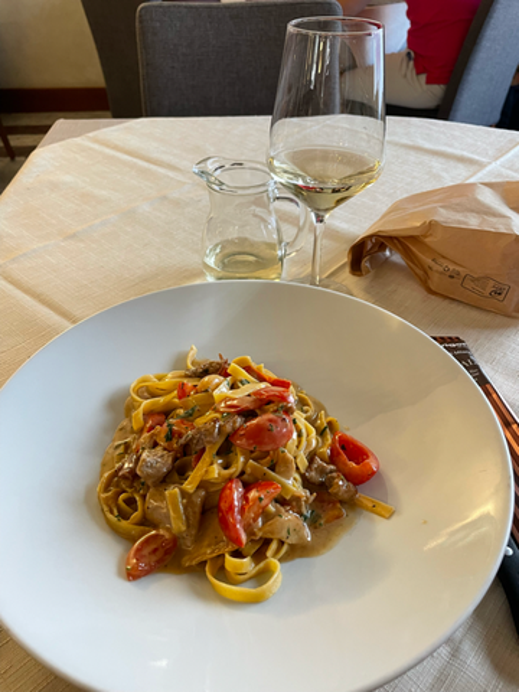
The estimated depth of the glass pitcher from the camera is 21 in.
The estimated depth of the cherry tomato half at 232,512 from the camera is 16 in.
The estimated depth of the wine glass from the camera is 19 in.
The estimated depth of the tagliatelle pasta from the camera is 17 in.
Measured across, the tagliatelle pasta comes to 7 in.
The maximum extent of the wine glass is roughly 7 in.
The real-world distance between the tagliatelle pasta at 228,476 and the cherry tomato half at 232,512 is approximately 1 in.
